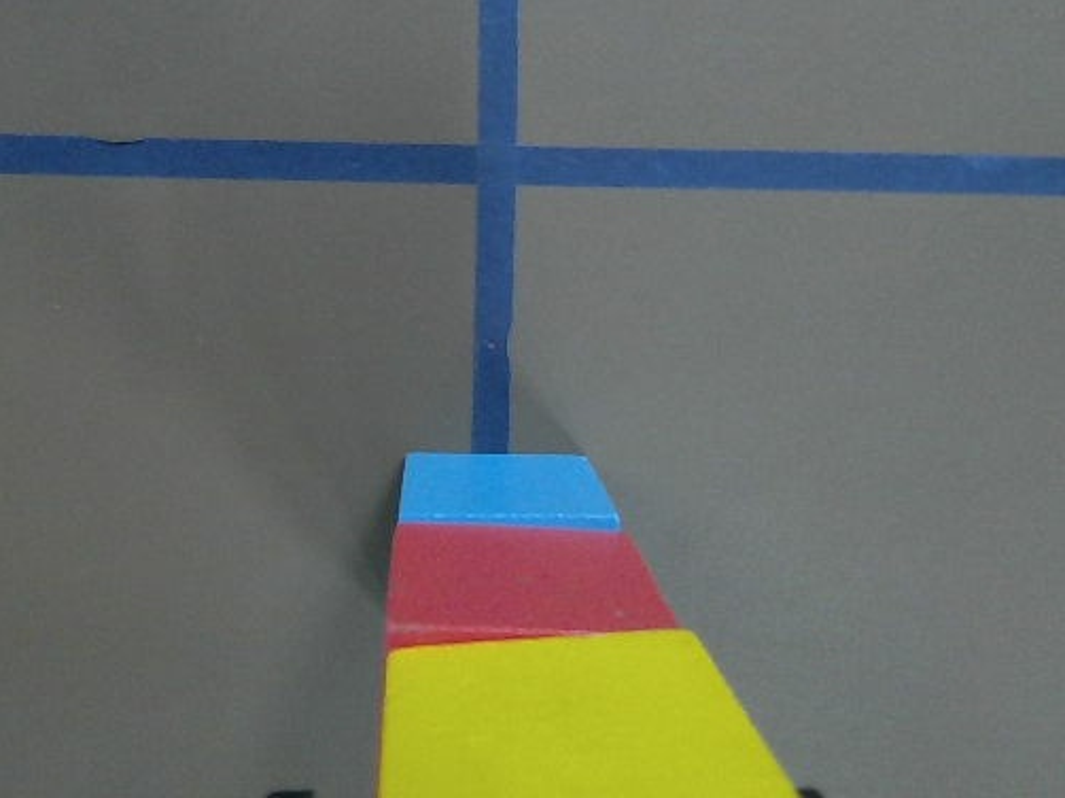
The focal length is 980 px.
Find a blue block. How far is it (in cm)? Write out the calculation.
Pixel: (535, 491)
Edge pixels: (404, 486), (606, 493)
Span in the image = sqrt((606 - 404)^2 + (493 - 486)^2) = 202 px
Physical span ≈ 4.8 cm
Distance = focal length * physical span / span in the image = 980 * 4.8 / 202 = 23.3 cm
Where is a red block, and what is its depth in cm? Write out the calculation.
Pixel: (467, 584)
Edge pixels: (391, 586), (647, 566)
Span in the image = sqrt((647 - 391)^2 + (586 - 566)^2) = 257 px
Physical span ≈ 5.2 cm
Distance = focal length * physical span / span in the image = 980 * 5.2 / 257 = 19.8 cm
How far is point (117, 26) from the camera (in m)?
0.250
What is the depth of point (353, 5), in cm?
25.1
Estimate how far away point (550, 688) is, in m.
0.150
